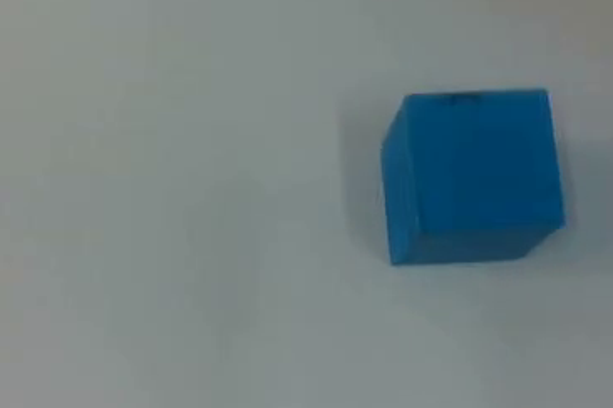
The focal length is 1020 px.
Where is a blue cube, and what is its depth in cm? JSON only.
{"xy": [468, 158], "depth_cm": 34.4}
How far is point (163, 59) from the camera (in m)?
0.398
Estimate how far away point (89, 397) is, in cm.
35.9
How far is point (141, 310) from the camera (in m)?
0.370
